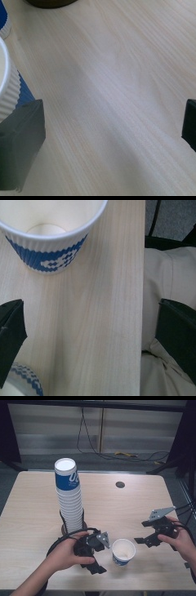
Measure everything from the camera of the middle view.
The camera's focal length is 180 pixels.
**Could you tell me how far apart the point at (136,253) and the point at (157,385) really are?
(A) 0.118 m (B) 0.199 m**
B

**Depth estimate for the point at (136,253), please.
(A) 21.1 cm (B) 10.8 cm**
A

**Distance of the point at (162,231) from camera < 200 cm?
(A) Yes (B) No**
A

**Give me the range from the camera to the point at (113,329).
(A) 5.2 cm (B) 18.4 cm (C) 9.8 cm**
B

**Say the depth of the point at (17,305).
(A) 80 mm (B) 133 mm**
A

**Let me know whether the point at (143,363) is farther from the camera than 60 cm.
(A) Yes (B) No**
B

